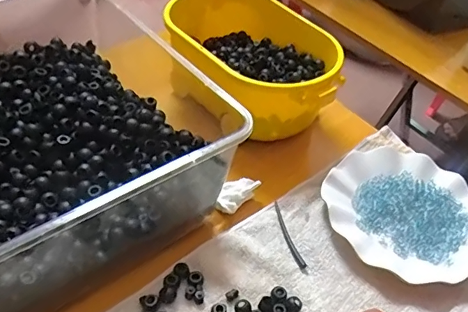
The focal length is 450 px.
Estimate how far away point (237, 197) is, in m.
0.480
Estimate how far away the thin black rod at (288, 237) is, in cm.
48.2
